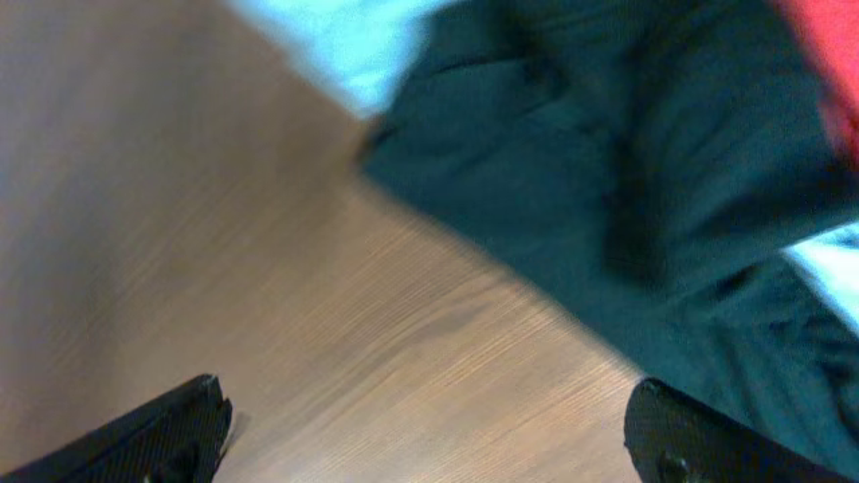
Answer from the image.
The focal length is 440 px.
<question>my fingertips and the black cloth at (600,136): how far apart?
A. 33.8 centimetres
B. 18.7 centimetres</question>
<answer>B. 18.7 centimetres</answer>
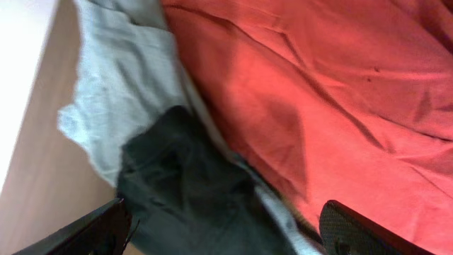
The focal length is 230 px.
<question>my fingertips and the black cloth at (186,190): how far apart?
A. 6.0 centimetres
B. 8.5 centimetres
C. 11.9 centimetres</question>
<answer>B. 8.5 centimetres</answer>
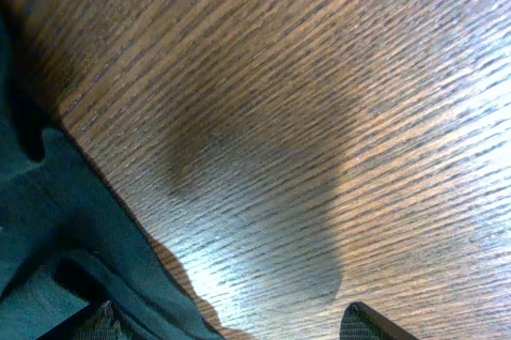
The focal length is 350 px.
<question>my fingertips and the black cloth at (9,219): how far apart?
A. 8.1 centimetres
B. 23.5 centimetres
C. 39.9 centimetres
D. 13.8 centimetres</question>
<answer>A. 8.1 centimetres</answer>
